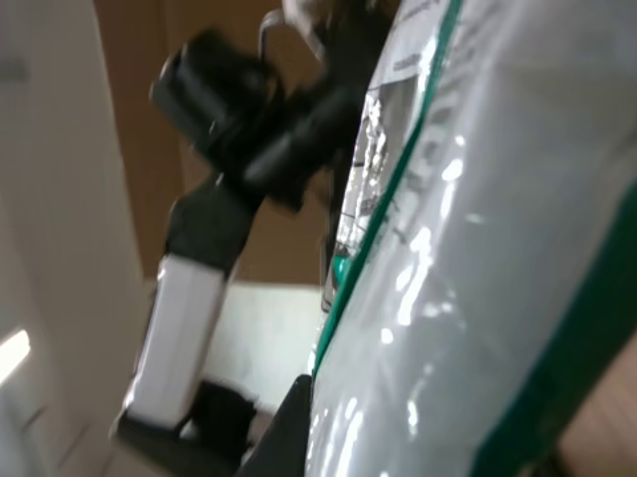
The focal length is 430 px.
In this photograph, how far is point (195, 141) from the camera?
321 mm

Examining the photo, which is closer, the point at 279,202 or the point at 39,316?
the point at 279,202

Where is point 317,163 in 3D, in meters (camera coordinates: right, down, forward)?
(0.000, -0.055, 0.314)

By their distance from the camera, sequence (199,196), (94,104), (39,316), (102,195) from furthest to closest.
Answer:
(39,316) → (102,195) → (94,104) → (199,196)

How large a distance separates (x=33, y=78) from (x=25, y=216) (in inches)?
32.01

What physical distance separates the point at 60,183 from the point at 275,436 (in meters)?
2.981

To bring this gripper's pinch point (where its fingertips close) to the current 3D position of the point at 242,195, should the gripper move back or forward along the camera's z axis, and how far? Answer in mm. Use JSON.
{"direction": "forward", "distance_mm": 237}

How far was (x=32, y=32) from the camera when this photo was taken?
2.349 meters

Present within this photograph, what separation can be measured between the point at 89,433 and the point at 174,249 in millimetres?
3511

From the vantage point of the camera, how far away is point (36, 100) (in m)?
2.448

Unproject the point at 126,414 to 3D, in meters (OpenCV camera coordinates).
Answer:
(-0.179, 0.164, 0.406)

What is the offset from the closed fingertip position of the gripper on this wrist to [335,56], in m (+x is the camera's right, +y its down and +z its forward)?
(0.008, -0.147, 0.169)

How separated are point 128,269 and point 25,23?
1481mm

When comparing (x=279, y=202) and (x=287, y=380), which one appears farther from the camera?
(x=287, y=380)

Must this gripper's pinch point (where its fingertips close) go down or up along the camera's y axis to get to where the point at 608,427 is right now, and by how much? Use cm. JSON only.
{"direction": "down", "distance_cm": 14.5}

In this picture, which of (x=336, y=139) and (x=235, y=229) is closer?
(x=336, y=139)

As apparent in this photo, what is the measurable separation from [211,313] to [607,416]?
0.382 m

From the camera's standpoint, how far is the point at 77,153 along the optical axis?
8.366 ft

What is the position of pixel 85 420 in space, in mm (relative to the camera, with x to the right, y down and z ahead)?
(-1665, 1307, 3112)

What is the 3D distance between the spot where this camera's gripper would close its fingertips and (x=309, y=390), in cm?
1.4

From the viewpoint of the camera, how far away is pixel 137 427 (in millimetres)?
405

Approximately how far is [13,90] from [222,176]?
108.82 inches

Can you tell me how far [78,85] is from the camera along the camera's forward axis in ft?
8.003

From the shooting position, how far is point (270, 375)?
3.032 m

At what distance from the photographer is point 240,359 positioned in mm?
3036

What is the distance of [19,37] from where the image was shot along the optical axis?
2.351 meters

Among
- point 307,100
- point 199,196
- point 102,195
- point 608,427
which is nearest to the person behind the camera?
point 307,100
